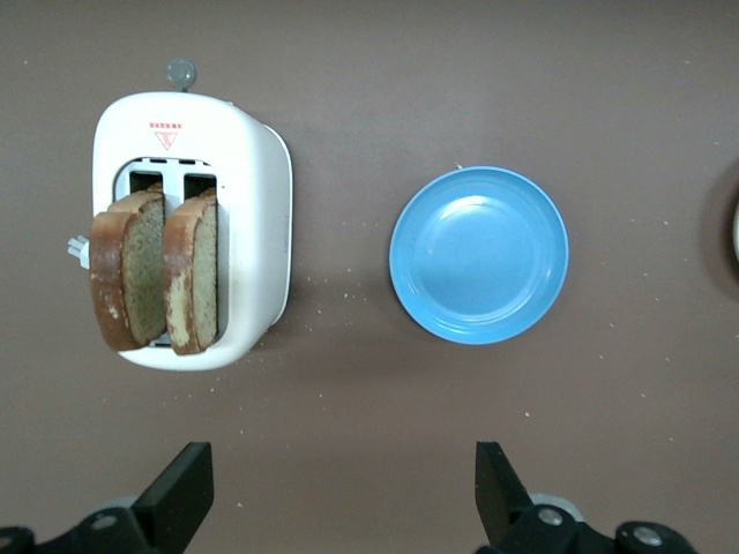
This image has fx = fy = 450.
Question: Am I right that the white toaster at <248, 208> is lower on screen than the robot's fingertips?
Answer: No

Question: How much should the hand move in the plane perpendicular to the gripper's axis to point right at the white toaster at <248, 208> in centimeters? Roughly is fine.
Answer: Left 9 cm and up 10 cm

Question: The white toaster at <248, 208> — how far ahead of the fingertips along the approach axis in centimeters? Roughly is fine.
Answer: About 20 cm

